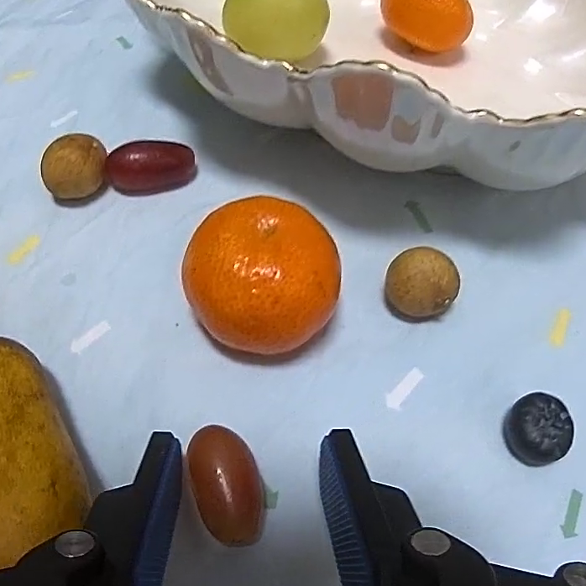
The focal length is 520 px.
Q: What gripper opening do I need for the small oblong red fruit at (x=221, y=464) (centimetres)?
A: 1.7 cm.
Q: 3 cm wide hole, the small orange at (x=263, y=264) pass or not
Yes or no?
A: No.
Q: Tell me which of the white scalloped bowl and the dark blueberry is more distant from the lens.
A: The white scalloped bowl.
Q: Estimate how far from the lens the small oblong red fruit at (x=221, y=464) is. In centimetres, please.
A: 12.3 cm.
